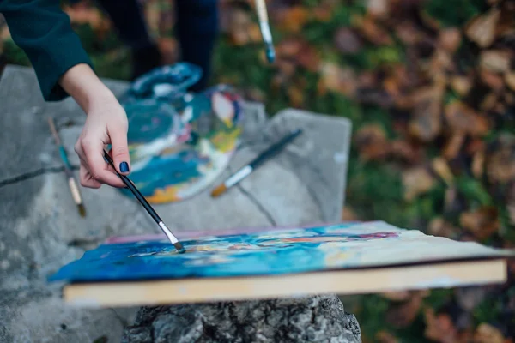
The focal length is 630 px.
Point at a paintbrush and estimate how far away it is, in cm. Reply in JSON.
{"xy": [147, 206], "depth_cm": 70.4}
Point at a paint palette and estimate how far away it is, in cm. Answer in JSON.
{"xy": [178, 134], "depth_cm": 98.1}
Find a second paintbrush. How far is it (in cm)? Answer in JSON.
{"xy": [255, 163], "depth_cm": 96.3}
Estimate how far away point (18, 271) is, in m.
0.817
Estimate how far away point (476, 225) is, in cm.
124.3
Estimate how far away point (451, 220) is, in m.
1.257
